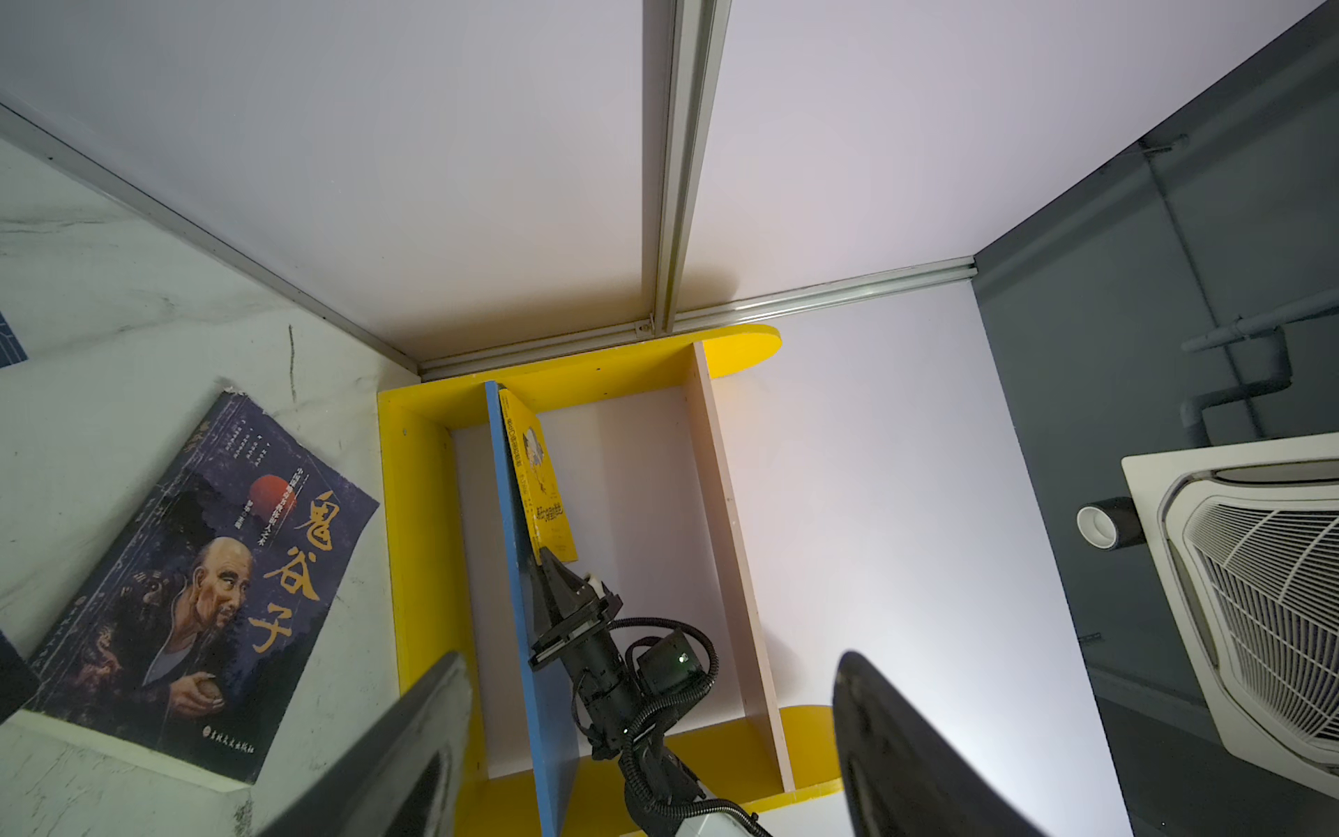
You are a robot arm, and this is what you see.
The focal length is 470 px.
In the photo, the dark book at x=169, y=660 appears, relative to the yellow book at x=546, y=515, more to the left.
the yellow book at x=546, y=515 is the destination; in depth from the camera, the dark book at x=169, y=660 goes farther
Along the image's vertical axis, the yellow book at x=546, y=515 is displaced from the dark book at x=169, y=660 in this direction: up.
